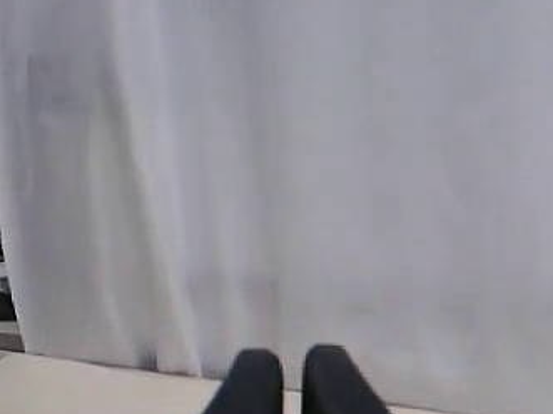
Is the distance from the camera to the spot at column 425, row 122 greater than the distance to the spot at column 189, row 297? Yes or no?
No.
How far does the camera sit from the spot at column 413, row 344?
The spot at column 413, row 344 sits 78.0 cm from the camera.
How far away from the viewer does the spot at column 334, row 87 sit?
Along the camera's viewing axis, the spot at column 334, row 87 is 74.9 cm out.
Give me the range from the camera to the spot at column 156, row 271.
Measured from the camera, the spot at column 156, row 271 is 89.1 cm away.
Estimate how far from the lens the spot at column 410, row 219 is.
Along the camera's viewing axis, the spot at column 410, row 219 is 74.8 cm out.
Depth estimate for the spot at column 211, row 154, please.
From where the picture was taken, the spot at column 211, row 154 is about 83.7 cm away.
